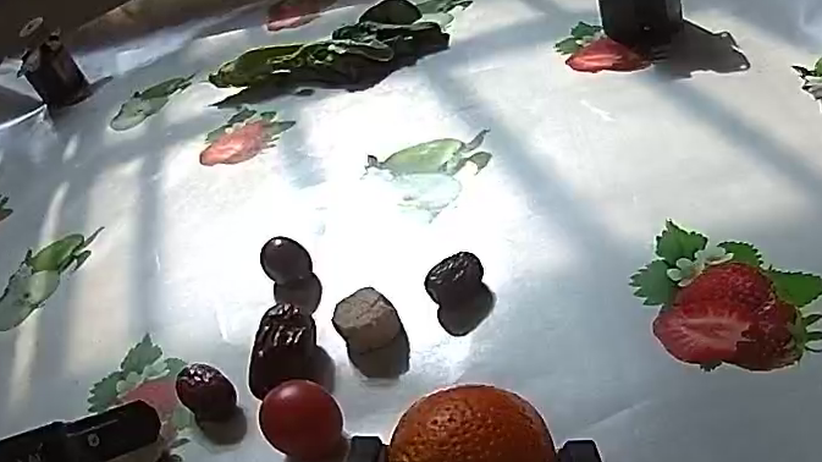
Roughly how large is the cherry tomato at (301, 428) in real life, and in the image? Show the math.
Physical size ≈ 2.9 cm
Edges: (301, 380), (301, 458)
Size in the image = 458 - 380 = 78 px
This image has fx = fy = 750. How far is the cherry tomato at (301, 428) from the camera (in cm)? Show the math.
Distance = focal length × physical size / size in the image = 750 × 2.9 / 78 = 27.9 cm
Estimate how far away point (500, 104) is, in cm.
46.0
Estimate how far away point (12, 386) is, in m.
0.365
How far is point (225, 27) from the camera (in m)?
0.747
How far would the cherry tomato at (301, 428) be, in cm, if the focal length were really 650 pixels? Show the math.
Distance = focal length × physical size / size in the image = 650 × 2.9 / 78 = 24.2 cm
